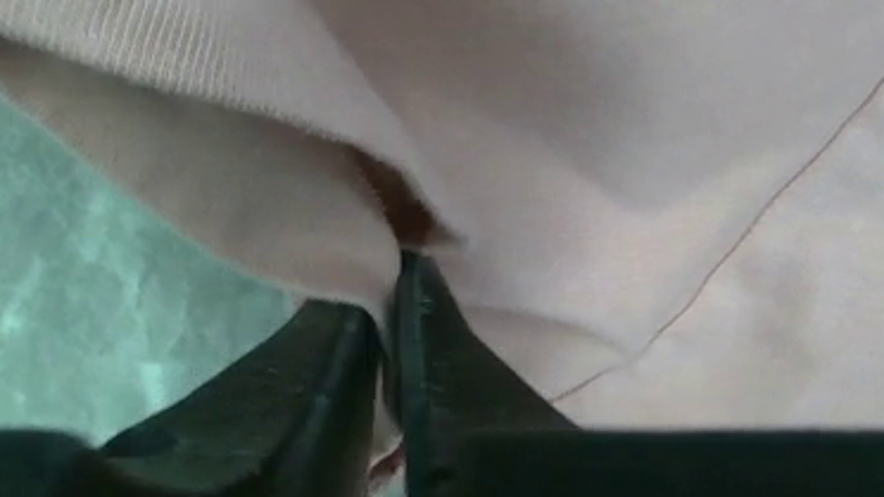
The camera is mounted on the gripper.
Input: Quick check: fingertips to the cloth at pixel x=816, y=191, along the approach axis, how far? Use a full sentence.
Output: The gripper's remaining advance to be level with the cloth at pixel x=816, y=191 is 3.4 cm.
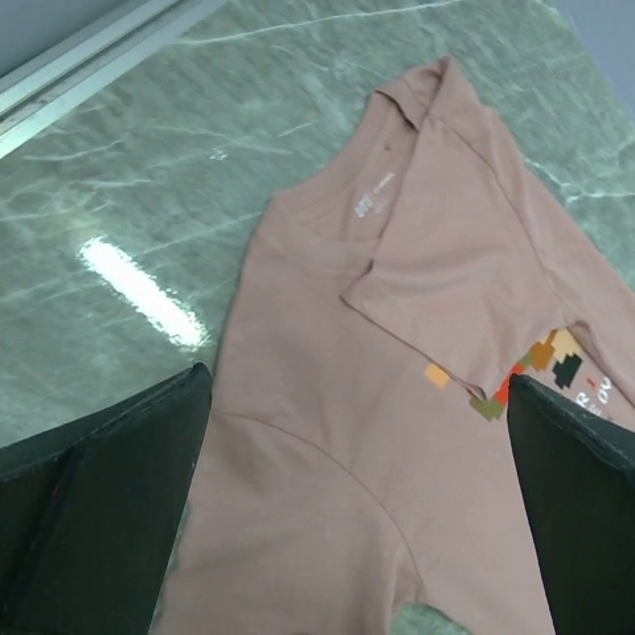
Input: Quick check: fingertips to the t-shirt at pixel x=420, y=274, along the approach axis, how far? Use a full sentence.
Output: The gripper's remaining advance to be level with the t-shirt at pixel x=420, y=274 is 21.4 cm.
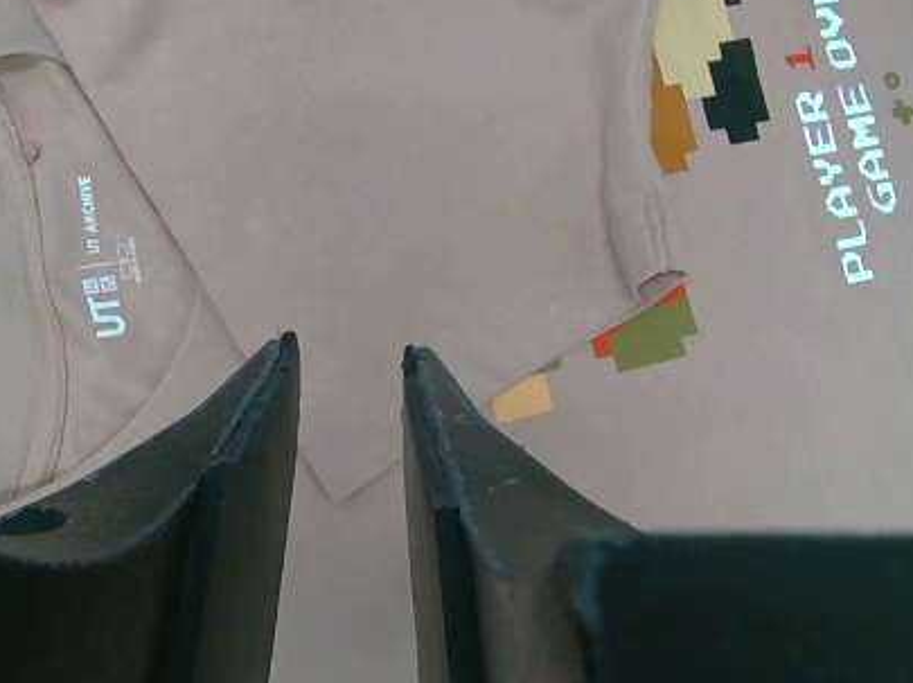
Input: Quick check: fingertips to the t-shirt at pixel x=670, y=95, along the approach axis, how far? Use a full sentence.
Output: The gripper's remaining advance to be level with the t-shirt at pixel x=670, y=95 is 18.6 cm.
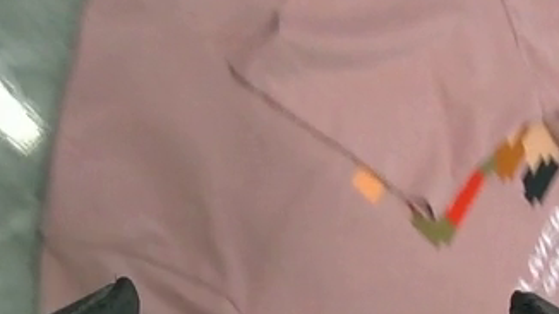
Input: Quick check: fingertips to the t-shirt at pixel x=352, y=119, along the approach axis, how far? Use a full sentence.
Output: The gripper's remaining advance to be level with the t-shirt at pixel x=352, y=119 is 20.6 cm.
